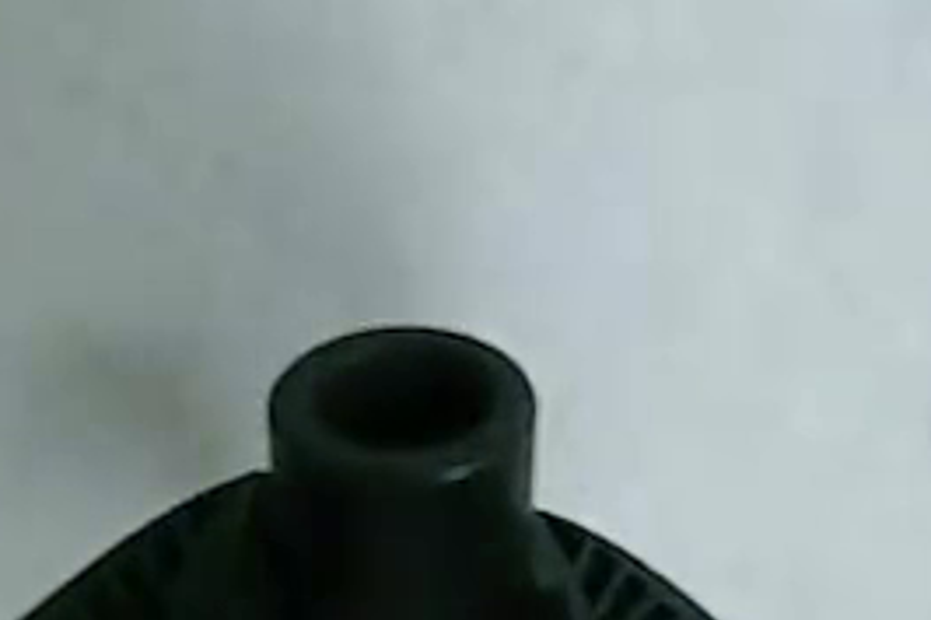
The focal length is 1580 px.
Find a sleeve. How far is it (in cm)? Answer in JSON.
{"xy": [400, 590], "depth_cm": 11.7}
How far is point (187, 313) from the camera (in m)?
0.15
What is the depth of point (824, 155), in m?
0.15
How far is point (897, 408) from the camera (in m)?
0.16
